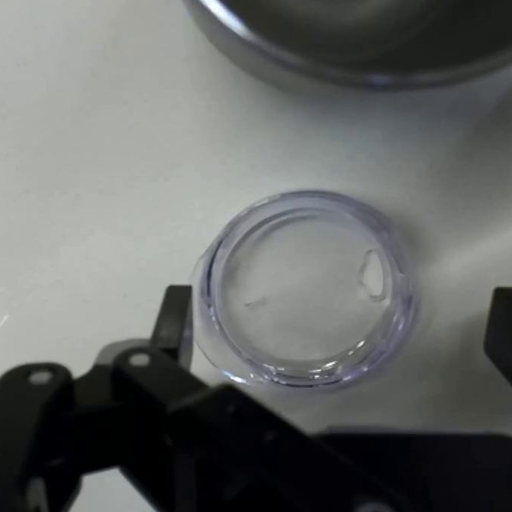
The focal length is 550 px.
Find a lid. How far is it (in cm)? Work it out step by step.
Location: (342, 305)
Endpoints: (306, 191), (306, 387)
Span in the image = 387 − 191 = 196 px
Real span ≈ 7.6 cm
Distance = focal length × real span ÷ span in the image = 550 × 7.6 ÷ 196 = 21.3 cm
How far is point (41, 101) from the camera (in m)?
0.19
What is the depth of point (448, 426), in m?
0.22
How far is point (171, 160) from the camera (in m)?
0.20
